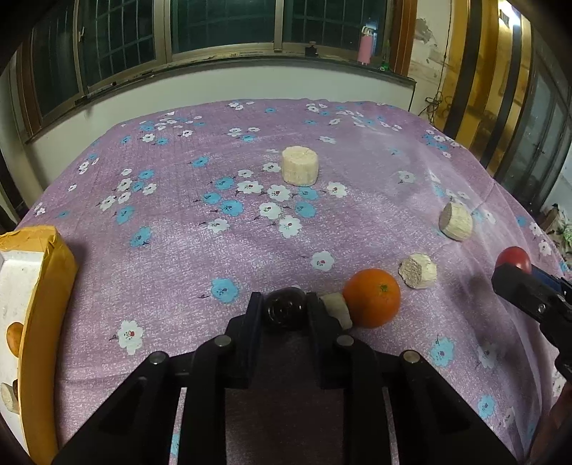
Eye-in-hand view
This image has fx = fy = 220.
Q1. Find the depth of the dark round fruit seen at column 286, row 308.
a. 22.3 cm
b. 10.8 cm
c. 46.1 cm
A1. b

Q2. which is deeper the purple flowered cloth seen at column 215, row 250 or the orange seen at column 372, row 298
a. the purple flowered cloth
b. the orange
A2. a

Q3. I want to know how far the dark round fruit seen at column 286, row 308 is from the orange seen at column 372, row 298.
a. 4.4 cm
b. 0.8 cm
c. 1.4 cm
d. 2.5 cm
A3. a

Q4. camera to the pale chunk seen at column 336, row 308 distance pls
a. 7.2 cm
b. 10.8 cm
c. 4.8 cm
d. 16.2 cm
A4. b

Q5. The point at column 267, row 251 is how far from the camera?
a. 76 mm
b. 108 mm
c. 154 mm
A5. c

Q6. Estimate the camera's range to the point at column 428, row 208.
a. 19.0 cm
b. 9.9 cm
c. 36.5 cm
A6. a

